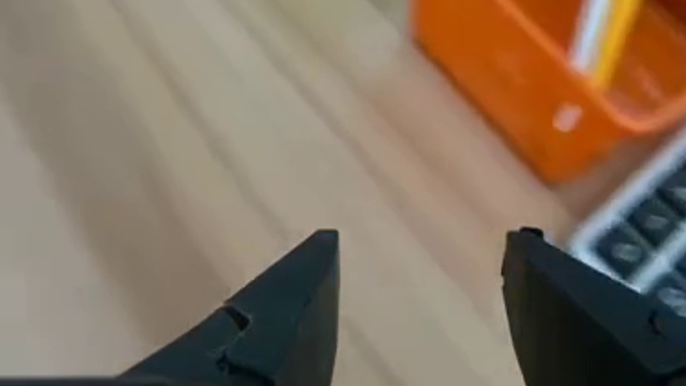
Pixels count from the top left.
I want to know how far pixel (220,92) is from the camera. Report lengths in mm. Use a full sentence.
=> In camera coordinates, pixel (220,92) has a depth of 216 mm.
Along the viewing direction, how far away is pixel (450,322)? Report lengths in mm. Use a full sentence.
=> Pixel (450,322) lies at roughly 187 mm from the camera.
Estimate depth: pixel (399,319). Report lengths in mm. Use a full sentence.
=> The distance between the lens and pixel (399,319) is 185 mm.
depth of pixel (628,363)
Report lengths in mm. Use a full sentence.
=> The depth at pixel (628,363) is 66 mm.
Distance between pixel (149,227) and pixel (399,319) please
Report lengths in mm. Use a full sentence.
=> In the real scene, pixel (149,227) and pixel (399,319) are separated by 82 mm, point to point.
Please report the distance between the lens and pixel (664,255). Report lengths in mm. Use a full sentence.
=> The camera's distance to pixel (664,255) comes out to 192 mm.
